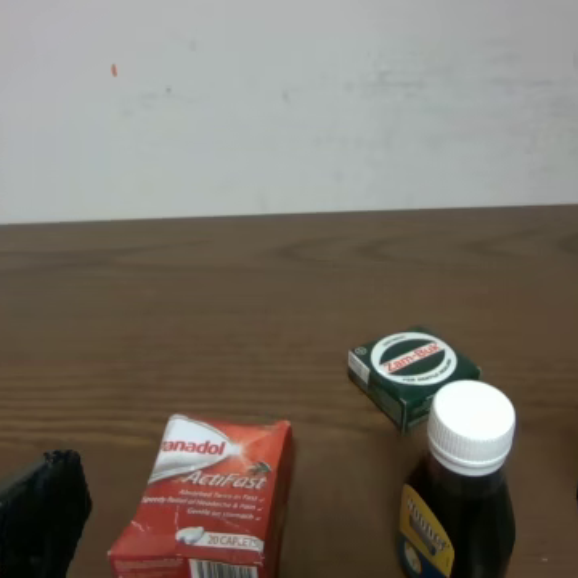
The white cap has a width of 2.9 cm.
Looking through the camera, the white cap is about 18.2 cm away.
